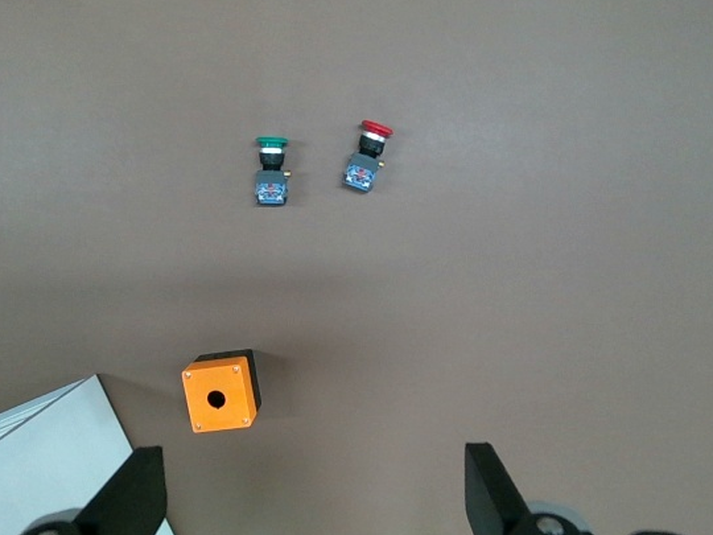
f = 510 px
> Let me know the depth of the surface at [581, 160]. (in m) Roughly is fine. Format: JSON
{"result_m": 0.61}
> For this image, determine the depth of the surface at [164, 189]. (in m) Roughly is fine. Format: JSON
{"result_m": 0.62}
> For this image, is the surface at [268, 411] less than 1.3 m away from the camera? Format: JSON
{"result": true}
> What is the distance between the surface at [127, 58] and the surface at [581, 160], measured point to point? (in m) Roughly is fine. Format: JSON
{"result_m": 0.55}
